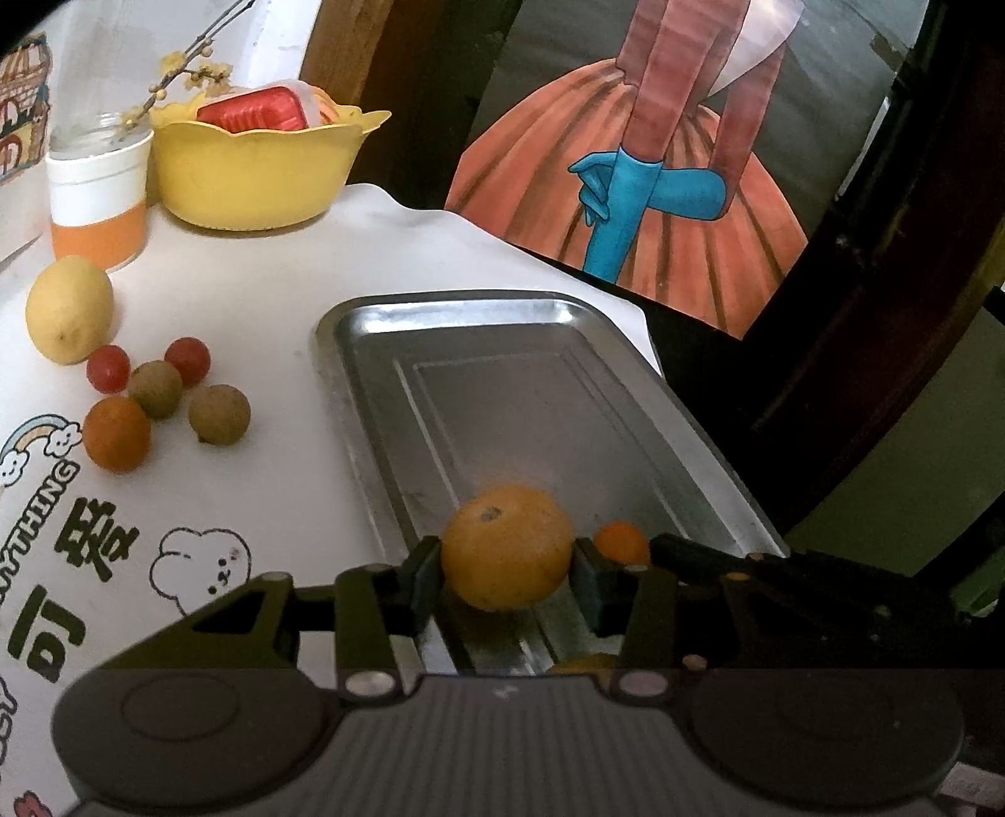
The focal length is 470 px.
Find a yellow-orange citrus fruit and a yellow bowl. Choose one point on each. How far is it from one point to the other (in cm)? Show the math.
Yellow-orange citrus fruit: pixel (506, 545), depth ≈ 13.0 cm
Yellow bowl: pixel (258, 176), depth ≈ 24.8 cm
Offset in the image plane ≈ 26.9 cm
Depth offset = 24.8 - 13.0 = 11.8 cm
Straight-line distance = √(offset in the image plane² + depth offset²) = √(26.9² + 11.8²) = 29.4 cm
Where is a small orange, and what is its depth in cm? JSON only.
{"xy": [117, 433], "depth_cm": 13.5}
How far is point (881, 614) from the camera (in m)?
0.116
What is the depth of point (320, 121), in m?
0.257
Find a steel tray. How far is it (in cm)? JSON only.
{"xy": [453, 303], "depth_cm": 28.7}
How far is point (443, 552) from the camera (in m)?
0.138
